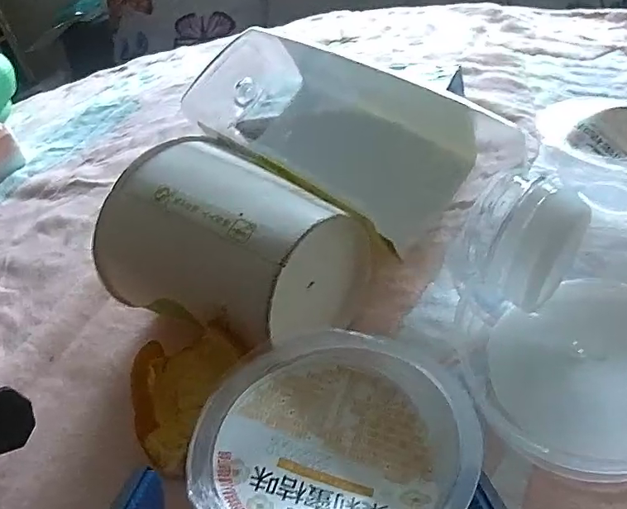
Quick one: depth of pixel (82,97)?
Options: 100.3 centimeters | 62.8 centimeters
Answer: 62.8 centimeters
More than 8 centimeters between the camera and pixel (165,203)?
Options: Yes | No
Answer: Yes
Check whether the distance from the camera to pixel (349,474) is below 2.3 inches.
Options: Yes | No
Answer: No
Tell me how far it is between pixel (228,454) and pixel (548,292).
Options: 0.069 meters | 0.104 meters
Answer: 0.104 meters
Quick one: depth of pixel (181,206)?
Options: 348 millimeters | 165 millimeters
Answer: 165 millimeters
